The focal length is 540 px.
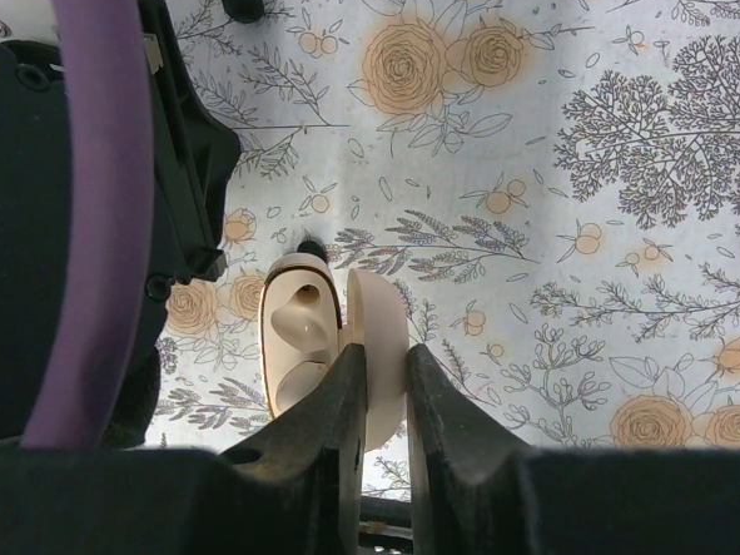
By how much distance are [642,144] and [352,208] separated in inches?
5.54

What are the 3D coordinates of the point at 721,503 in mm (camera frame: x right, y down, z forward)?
(21, 13, 31)

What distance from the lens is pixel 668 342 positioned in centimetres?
26.2

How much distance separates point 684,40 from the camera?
0.232 meters

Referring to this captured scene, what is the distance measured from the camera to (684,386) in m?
0.265

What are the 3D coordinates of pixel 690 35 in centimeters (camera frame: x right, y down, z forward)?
(14.0, -10.6, 23.2)

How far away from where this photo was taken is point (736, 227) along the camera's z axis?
244mm

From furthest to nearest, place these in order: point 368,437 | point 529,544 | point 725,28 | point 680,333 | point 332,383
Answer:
1. point 680,333
2. point 725,28
3. point 368,437
4. point 332,383
5. point 529,544

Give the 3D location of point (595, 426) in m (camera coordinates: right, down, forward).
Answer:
(0.119, 0.079, 0.278)

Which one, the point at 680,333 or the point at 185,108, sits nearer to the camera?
the point at 185,108

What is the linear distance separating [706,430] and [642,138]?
152mm

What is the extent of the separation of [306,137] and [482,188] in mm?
92

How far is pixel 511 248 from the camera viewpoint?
267mm

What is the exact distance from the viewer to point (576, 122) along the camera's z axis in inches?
9.78

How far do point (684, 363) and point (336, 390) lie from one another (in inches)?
8.94

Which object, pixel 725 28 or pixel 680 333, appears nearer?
pixel 725 28

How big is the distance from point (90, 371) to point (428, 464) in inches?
1.85

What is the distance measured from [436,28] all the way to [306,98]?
0.231 feet

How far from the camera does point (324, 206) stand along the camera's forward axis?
0.920 feet

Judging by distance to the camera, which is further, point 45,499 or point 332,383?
point 332,383

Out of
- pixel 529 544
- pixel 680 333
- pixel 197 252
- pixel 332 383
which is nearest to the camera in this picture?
pixel 529 544

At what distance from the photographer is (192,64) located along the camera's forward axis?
277 mm

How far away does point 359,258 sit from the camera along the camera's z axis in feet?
0.929
